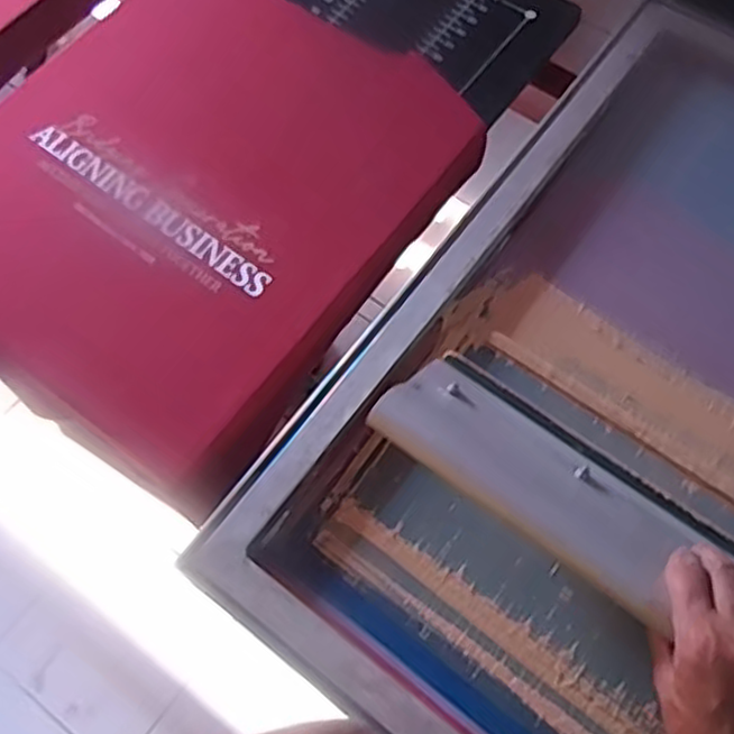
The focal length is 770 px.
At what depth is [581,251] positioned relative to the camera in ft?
2.129

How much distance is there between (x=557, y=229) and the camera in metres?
0.655

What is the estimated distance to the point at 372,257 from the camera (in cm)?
65.9

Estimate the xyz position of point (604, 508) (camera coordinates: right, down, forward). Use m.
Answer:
(0.154, 0.089, 0.494)

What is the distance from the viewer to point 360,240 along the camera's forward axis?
0.649 m

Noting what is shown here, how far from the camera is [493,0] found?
2.453 ft

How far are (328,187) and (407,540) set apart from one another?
1.008ft

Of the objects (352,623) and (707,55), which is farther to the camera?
(707,55)

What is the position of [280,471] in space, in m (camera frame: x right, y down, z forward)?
(-0.060, 0.073, 0.571)

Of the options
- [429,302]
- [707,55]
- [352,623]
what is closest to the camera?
[352,623]

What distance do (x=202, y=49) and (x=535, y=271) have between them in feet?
1.303

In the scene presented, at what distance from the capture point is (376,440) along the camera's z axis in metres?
0.600

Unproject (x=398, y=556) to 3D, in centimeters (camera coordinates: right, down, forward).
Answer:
(2.6, 13.2, 56.5)

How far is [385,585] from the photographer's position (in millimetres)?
559

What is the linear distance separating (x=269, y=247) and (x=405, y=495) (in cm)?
24.3

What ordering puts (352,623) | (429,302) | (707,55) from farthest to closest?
(707,55)
(429,302)
(352,623)

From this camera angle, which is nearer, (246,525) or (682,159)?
(246,525)

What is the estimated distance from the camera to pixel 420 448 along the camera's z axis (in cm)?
50.9

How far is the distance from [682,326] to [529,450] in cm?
20.8

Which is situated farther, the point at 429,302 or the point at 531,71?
the point at 531,71

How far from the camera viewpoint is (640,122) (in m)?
0.682

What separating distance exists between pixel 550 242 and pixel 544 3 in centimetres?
27.2

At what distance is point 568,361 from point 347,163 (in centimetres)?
26.1
